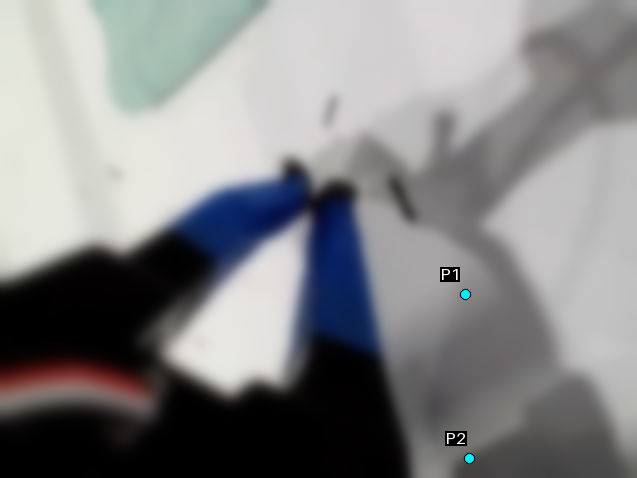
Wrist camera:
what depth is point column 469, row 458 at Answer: About 17.8 centimeters.
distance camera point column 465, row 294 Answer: About 16.8 centimeters.
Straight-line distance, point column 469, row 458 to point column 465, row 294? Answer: About 6.1 centimeters.
